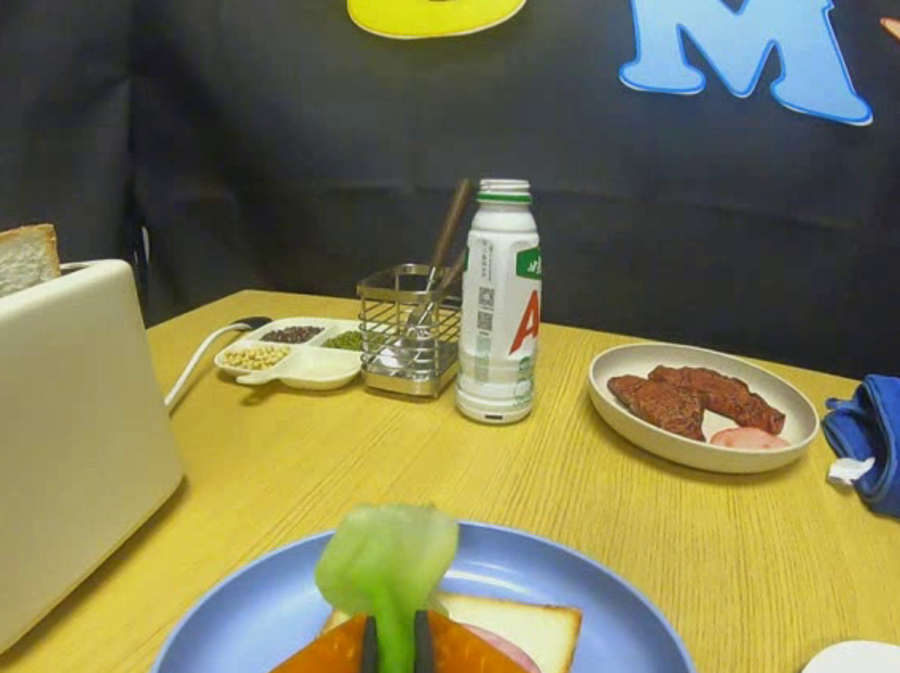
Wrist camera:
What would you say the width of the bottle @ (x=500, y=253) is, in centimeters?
5.6

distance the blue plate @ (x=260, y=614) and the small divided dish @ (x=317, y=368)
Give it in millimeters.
311

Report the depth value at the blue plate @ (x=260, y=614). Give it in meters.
0.209

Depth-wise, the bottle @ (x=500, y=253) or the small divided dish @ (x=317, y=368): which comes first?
bottle

